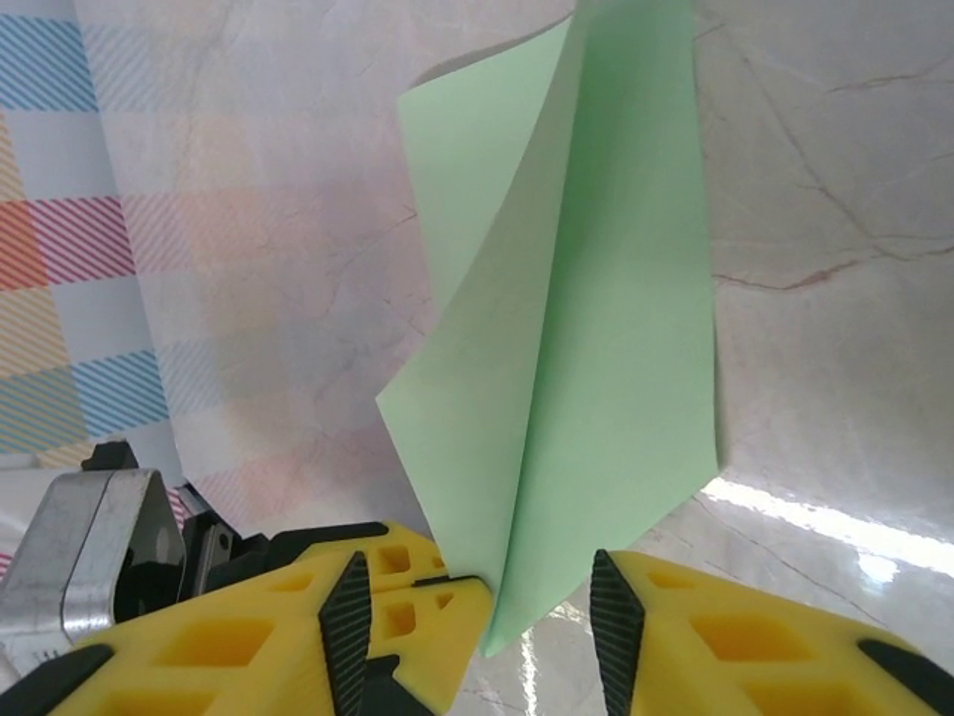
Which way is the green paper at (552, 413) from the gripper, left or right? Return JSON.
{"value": "right"}
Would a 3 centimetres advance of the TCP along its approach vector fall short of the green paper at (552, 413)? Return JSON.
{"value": true}
